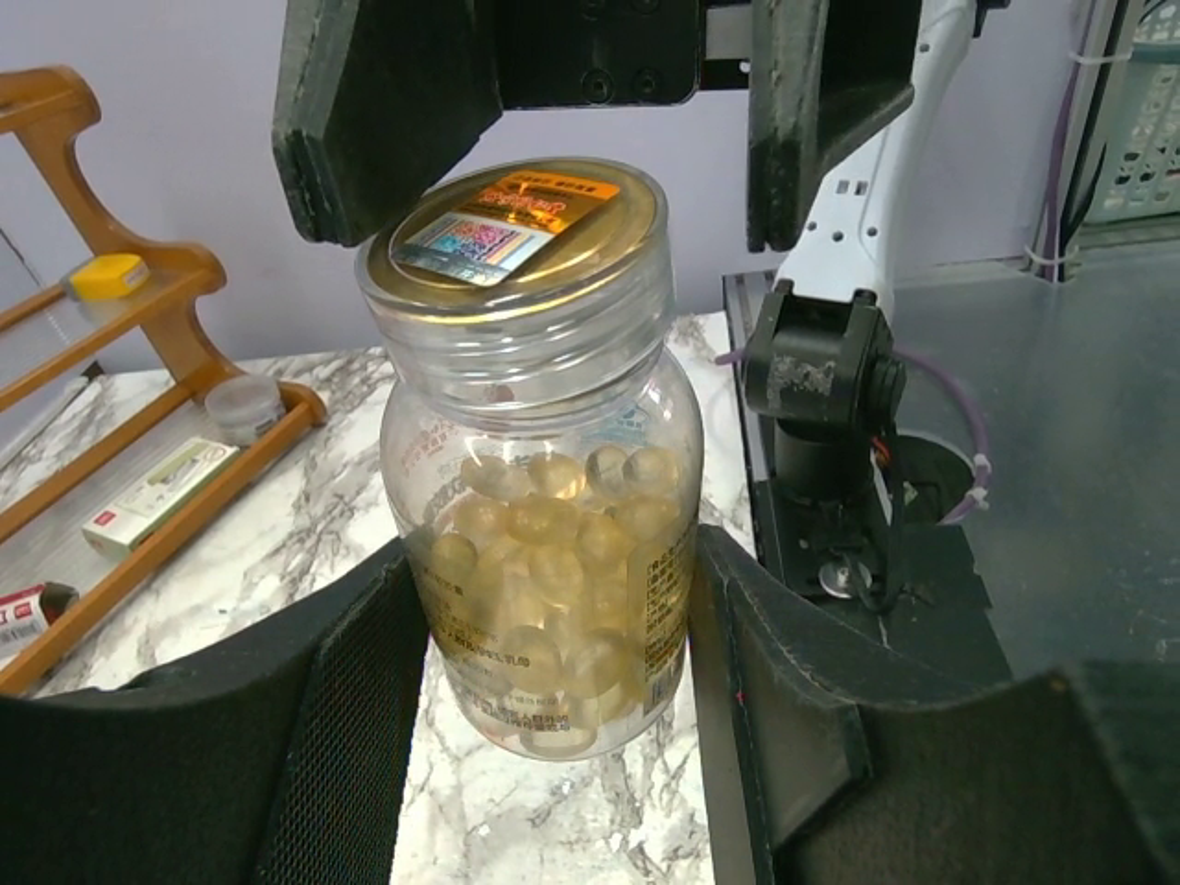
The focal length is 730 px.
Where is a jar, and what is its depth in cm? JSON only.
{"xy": [542, 441], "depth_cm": 9.3}
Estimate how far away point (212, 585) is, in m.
0.52
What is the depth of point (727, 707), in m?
0.11
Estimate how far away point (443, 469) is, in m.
0.10
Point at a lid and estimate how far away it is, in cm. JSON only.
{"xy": [603, 222], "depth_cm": 8.3}
